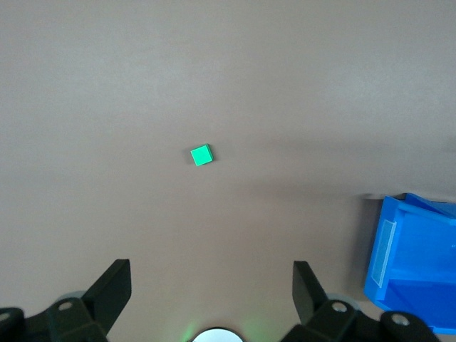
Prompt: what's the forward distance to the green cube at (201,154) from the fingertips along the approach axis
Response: 42.2 cm or so.

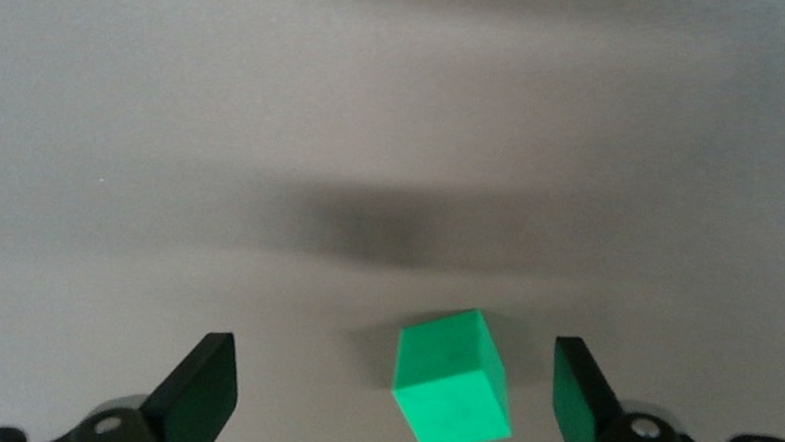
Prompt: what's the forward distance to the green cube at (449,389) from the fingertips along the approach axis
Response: 2.2 cm or so.

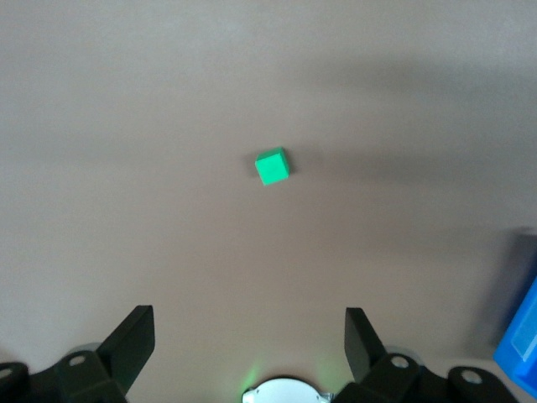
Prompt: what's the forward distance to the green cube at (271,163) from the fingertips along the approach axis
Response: 27.3 cm or so.

